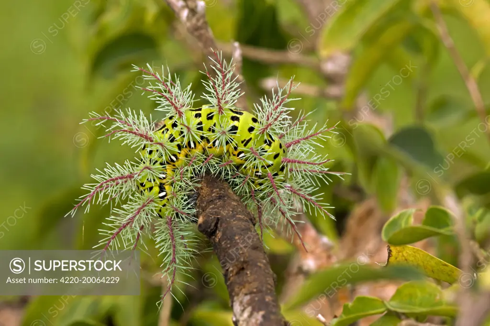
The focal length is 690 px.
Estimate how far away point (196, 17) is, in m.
0.228
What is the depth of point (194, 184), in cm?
19.6
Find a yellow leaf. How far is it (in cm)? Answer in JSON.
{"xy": [422, 262], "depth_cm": 21.2}
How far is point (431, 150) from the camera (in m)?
0.284
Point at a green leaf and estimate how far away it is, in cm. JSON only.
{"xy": [345, 278], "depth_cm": 22.2}
